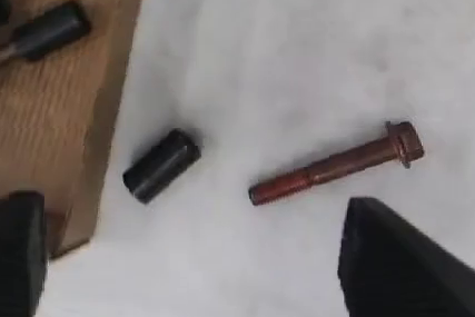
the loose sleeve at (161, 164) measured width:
2 cm
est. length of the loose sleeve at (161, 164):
4 cm
